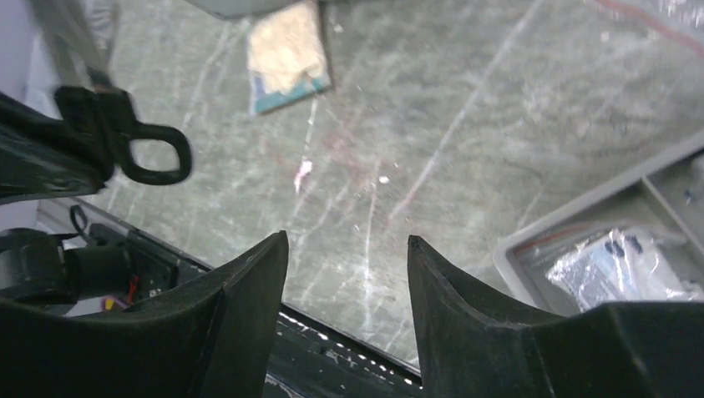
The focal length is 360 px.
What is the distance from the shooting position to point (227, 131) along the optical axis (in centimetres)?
39.0

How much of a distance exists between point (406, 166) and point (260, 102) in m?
0.171

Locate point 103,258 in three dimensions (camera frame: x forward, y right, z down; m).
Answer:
(0.435, -0.296, 0.071)

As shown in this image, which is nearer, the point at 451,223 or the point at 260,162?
the point at 451,223

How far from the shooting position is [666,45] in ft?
0.662

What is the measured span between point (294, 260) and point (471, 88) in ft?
0.694

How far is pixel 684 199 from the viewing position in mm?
194

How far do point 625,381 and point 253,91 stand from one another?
0.380 metres

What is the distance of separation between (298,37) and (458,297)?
306mm

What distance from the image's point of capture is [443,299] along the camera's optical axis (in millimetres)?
82

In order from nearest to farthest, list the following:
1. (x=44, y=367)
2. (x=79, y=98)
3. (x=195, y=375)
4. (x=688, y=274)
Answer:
(x=44, y=367), (x=195, y=375), (x=79, y=98), (x=688, y=274)

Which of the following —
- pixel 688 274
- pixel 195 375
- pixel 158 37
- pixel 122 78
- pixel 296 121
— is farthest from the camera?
pixel 122 78

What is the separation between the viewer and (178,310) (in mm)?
70

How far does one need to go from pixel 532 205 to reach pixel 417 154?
3.50 inches

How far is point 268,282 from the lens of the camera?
11.9cm

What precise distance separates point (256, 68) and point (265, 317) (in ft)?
0.992

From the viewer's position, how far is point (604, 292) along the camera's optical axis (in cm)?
20.3

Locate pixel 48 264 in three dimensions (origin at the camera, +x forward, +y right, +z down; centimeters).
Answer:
(37.5, -31.2, 6.8)

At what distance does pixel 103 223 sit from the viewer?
51.1 cm

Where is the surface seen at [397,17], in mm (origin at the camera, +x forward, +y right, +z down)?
(289, 37, -147)

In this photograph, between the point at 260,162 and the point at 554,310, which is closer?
the point at 554,310

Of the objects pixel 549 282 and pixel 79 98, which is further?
pixel 549 282

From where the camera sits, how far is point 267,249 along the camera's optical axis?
122 mm
